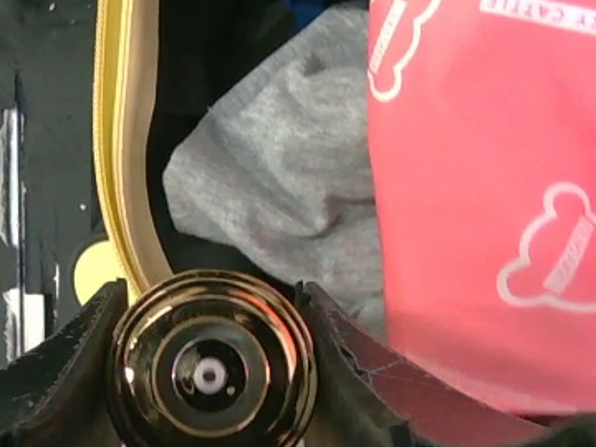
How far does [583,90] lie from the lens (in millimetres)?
163

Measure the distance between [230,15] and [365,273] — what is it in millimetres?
116

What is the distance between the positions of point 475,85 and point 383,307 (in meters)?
0.079

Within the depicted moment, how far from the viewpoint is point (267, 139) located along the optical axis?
21.1cm

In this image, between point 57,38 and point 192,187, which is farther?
point 57,38

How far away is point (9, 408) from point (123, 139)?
131 millimetres

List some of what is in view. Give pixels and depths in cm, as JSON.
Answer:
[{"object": "grey cloth", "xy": [280, 174], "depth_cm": 21.0}, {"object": "round glossy black bottle", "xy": [212, 379], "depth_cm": 10.2}]

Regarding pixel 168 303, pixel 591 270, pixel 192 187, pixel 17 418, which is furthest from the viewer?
pixel 192 187

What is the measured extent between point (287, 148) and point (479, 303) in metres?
0.078

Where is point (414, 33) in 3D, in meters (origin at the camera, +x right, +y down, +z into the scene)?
(0.029, -0.048, 0.167)

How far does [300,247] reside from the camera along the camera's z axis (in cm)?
21.5

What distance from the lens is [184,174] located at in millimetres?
207

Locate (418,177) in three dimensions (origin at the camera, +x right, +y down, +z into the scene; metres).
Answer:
(0.030, -0.012, 0.170)

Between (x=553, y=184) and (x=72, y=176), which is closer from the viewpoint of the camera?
(x=553, y=184)

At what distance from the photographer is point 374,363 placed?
0.097 m

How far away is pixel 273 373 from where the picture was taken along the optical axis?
9.2cm

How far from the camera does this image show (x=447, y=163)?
0.541 ft

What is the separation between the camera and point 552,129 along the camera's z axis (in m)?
0.161
